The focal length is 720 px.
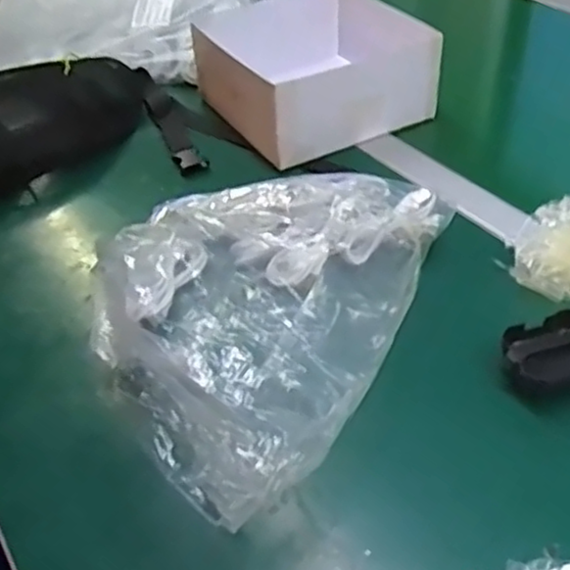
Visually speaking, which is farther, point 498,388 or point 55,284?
point 55,284

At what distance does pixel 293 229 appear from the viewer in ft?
1.82

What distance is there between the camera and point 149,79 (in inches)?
34.13

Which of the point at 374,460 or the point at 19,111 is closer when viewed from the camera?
the point at 374,460

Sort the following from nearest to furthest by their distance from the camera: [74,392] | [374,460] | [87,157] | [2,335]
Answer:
1. [374,460]
2. [74,392]
3. [2,335]
4. [87,157]

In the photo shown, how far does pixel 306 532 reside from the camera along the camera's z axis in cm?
44.1

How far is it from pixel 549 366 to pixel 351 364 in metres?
0.14

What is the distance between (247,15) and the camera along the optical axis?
818 millimetres

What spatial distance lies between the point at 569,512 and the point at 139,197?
18.79 inches

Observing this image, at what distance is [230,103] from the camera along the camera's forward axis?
30.83 inches

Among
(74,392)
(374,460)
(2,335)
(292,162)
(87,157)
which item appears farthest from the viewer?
(87,157)

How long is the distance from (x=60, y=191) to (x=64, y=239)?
142mm

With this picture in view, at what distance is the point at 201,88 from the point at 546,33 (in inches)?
71.75

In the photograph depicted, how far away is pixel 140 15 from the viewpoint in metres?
0.88

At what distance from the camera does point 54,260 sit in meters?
0.64

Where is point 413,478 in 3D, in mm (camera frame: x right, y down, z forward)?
(86, 129, 483)

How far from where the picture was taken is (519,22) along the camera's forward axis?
2281 millimetres

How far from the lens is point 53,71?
79.2cm

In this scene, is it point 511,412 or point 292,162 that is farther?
point 292,162

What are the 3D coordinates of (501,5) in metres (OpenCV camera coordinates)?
(0.696, -0.897, 2.257)

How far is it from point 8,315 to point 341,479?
317mm

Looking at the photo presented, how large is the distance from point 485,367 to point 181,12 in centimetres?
61.7

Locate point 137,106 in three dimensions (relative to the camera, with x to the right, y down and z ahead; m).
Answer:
(-0.170, -0.206, 0.820)
